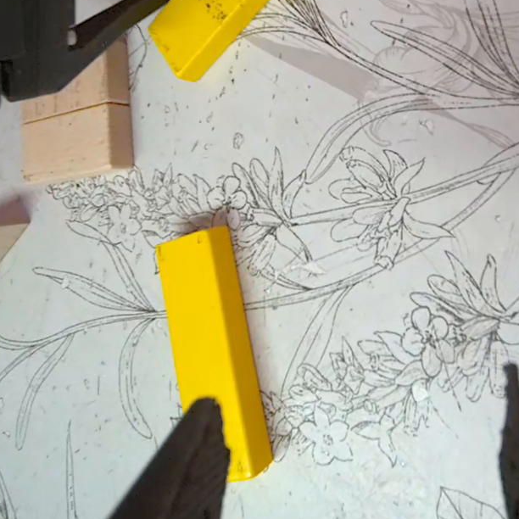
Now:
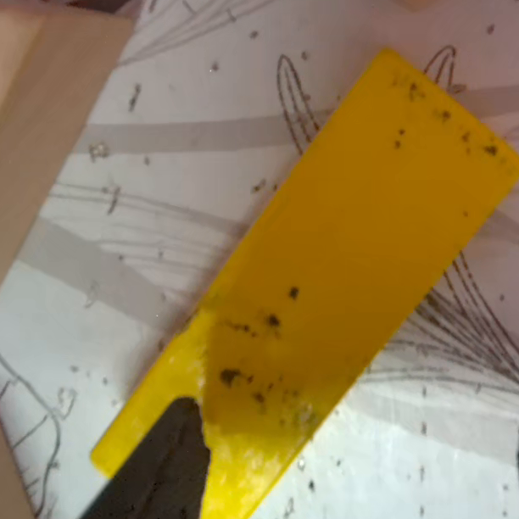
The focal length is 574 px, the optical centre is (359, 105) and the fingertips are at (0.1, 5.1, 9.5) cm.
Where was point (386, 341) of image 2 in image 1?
[267, 1]
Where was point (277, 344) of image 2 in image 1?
out of view
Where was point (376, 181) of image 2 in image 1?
out of view
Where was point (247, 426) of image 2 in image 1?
[202, 17]
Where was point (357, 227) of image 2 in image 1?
out of view
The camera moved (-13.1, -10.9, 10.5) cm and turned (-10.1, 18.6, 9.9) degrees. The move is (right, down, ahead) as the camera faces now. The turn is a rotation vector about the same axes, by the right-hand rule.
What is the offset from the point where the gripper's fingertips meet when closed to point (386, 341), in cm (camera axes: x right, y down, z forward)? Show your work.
In image 1: (267, 1)
Lens distortion: small, but non-square pixels can throw off triangulation
Depth ≈ 9.9 cm
Right of the camera ≈ 0.5 cm
Down from the camera ≈ 3.8 cm
From the fingertips = (right, down, depth) − fingertips = (0.5, 3.8, 9.9) − (0.1, 5.1, 9.5) = (0.4, -1.3, 0.4) cm
Between the fingers? maybe
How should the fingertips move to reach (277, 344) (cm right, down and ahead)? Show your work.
In image 1: out of view, so can't triangulate
Depth ≈ 10.0 cm
Right of the camera ≈ -1.4 cm
Down from the camera ≈ 3.9 cm
From the fingertips = (right, down, depth) − fingertips = (-1.4, 3.9, 10.0) − (0.1, 5.1, 9.5) = (-1.5, -1.2, 0.5) cm
Between the fingers? maybe
